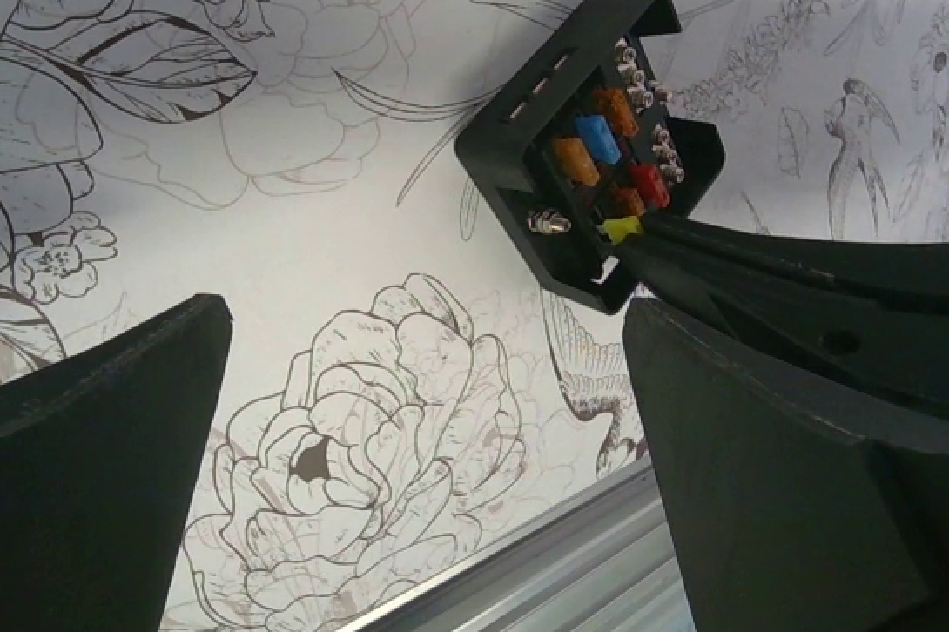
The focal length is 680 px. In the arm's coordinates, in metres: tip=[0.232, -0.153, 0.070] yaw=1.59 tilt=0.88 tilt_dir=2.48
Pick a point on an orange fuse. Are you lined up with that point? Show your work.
Orange fuse: at (573, 155)
Spot straight below the gripper: (276, 246)
Offset right in the picture ≈ 0.092 m
Offset up in the picture ≈ 0.023 m
Picture right, in the arm's axes = (cos(yaw), sin(yaw)) = (cos(1.59), sin(1.59)) = (-0.019, 1.000)
Picture up, in the arm's axes = (-sin(yaw), cos(yaw)) = (-1.000, -0.019)
Move = offset right * picture right + offset up * picture up = 0.092 * (-0.019, 1.000) + 0.023 * (-1.000, -0.019) = (-0.025, 0.092) m
New position = tip + move = (0.232, -0.153) + (-0.025, 0.092) = (0.207, -0.061) m
Distance to move = sqrt((-0.025)^2 + 0.092^2) = 0.095 m
Lined up (within 0.02 m)? 0.095 >= 0.02, so no
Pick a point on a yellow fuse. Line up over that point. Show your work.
Yellow fuse: at (619, 228)
Spot straight below the gripper: (276, 246)
Offset right in the picture ≈ 0.114 m
Offset up in the picture ≈ -0.004 m
Picture right, in the arm's axes = (cos(yaw), sin(yaw)) = (cos(1.59), sin(1.59)) = (-0.019, 1.000)
Picture up, in the arm's axes = (-sin(yaw), cos(yaw)) = (-1.000, -0.019)
Move = offset right * picture right + offset up * picture up = 0.114 * (-0.019, 1.000) + (-0.004) * (-1.000, -0.019) = (0.002, 0.114) m
New position = tip + move = (0.232, -0.153) + (0.002, 0.114) = (0.234, -0.039) m
Distance to move = sqrt(0.002^2 + 0.114^2) = 0.114 m
Lined up to begin with (within 0.02 m)? 0.114 >= 0.02, so no
